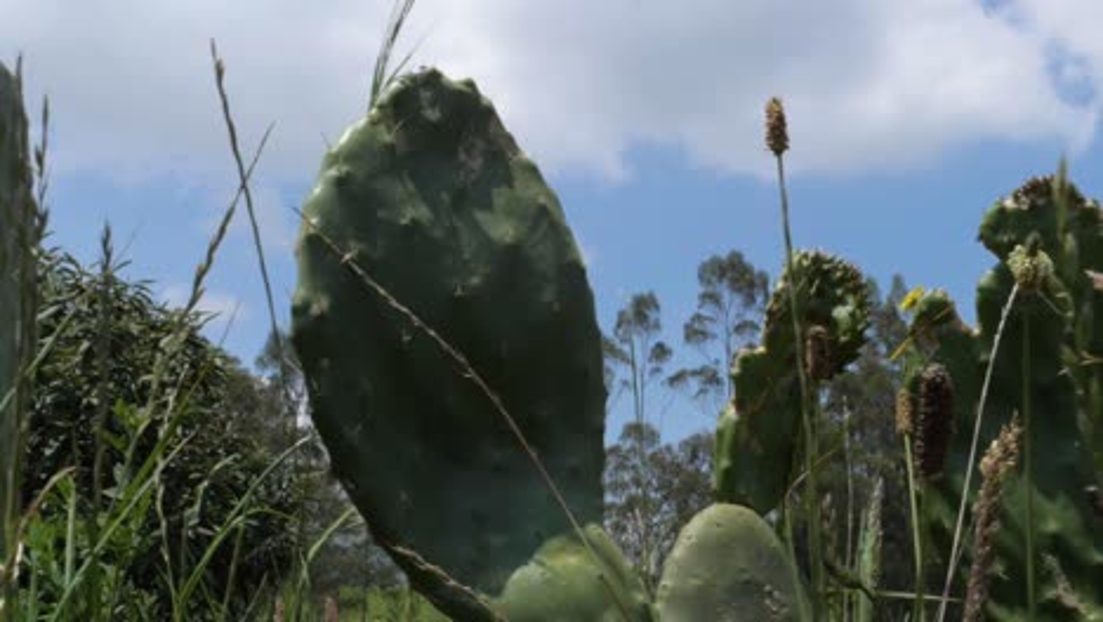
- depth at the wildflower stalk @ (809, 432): 1.6 m
